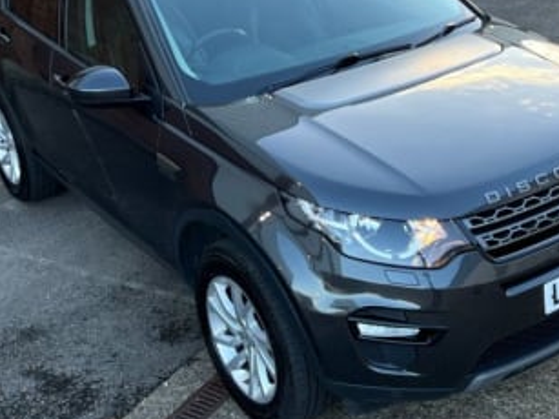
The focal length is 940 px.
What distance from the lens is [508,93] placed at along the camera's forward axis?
3.56 meters

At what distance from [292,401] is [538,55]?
180cm

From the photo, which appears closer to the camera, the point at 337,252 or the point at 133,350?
the point at 337,252

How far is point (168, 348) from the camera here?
428 cm

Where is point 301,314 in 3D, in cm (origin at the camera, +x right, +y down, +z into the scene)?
(8, 35, 317)

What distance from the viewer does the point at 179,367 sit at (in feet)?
13.6

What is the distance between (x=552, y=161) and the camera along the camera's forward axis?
3.17 meters

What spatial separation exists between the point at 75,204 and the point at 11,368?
5.60 feet

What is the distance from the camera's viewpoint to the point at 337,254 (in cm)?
307

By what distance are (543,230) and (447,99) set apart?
0.69m

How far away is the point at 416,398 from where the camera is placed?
3.16 m

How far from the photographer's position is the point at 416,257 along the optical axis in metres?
3.01

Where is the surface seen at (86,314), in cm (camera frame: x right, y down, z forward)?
(-93, 50, 463)

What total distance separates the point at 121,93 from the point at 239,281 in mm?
981

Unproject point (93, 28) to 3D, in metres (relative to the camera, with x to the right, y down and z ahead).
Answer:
(-0.87, -0.85, 4.39)

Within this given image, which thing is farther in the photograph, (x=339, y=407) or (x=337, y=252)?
(x=339, y=407)

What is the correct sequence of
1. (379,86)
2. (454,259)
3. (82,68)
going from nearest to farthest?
(454,259) → (379,86) → (82,68)

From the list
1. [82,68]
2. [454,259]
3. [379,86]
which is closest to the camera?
[454,259]

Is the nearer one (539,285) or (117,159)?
(539,285)

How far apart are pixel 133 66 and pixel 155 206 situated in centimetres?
61

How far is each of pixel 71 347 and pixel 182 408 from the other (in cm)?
79

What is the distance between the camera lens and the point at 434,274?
3000mm

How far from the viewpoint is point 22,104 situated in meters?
5.31
